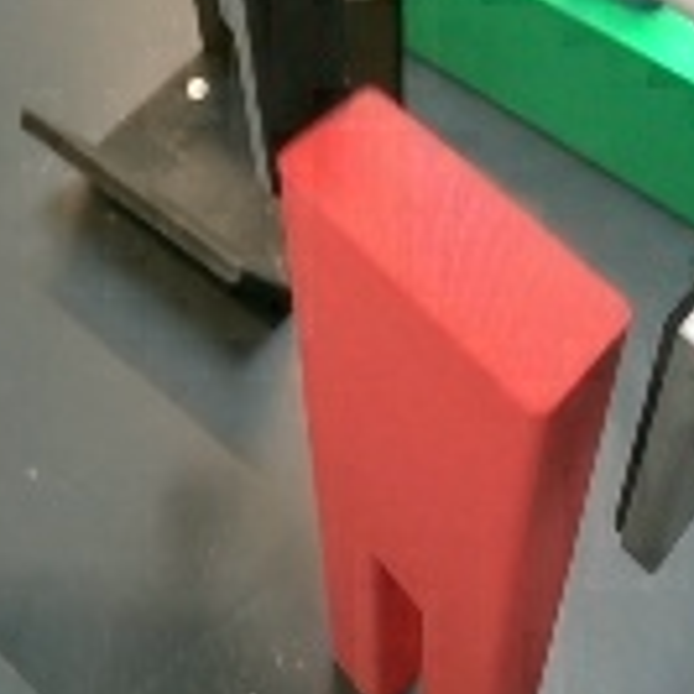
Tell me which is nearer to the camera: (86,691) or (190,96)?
(86,691)

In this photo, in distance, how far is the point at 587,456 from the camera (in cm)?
14.1

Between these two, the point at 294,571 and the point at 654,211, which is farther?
the point at 654,211

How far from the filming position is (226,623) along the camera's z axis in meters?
0.272

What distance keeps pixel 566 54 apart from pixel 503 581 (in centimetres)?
26.0

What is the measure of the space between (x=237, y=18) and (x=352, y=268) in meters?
0.040

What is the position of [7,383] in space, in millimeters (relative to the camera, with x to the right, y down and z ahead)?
(-131, 12, 331)

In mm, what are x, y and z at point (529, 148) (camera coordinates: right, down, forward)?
(86, -70, 386)

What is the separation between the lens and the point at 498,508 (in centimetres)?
13.7

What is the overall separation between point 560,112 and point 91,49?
239 millimetres

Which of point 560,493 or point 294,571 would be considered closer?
point 560,493

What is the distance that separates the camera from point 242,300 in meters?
0.347

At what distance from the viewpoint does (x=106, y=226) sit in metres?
0.373

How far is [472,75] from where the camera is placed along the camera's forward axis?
404 mm

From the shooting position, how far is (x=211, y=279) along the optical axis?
1.159 ft

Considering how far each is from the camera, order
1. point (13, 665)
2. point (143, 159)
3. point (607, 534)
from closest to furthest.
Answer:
point (13, 665) → point (607, 534) → point (143, 159)

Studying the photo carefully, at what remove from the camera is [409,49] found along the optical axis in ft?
1.397

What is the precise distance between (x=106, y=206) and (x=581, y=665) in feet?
0.834

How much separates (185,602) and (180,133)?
0.594ft

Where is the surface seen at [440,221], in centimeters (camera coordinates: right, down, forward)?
(1.6, -1.6, 14.1)

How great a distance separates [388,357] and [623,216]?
0.810ft

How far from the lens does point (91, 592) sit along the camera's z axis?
281 mm

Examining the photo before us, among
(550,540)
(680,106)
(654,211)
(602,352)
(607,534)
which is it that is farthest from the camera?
(654,211)
